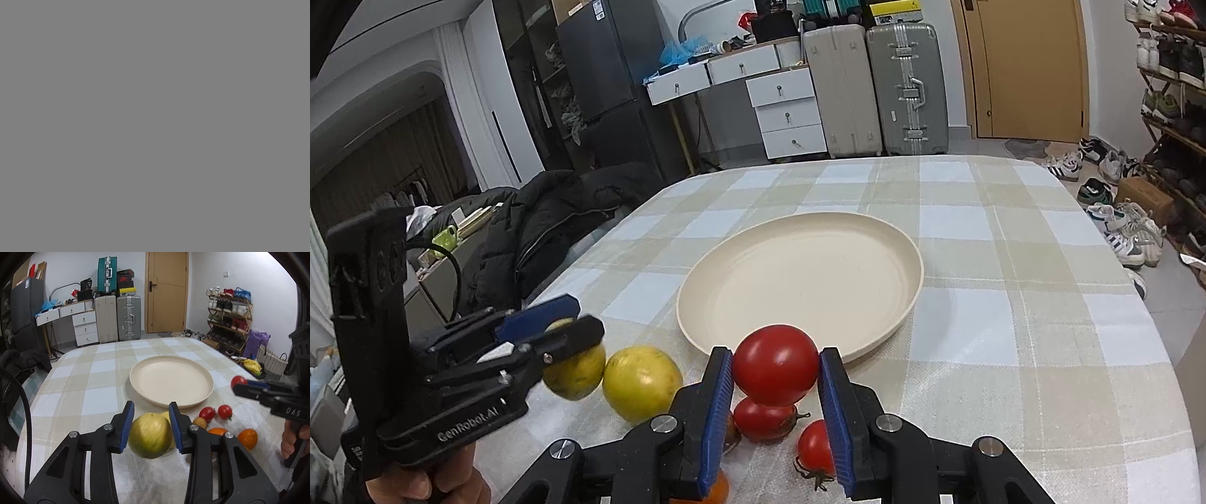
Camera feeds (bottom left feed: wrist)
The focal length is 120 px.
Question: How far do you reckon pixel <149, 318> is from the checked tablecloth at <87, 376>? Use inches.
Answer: 95.6

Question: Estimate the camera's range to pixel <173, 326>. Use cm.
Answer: 271.0

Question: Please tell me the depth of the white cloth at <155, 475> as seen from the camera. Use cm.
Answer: 13.0

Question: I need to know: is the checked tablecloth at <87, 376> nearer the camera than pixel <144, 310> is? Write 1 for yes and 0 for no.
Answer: 1

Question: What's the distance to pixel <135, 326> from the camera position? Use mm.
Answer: 1902

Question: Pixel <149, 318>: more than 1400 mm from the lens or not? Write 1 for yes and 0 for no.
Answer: 1

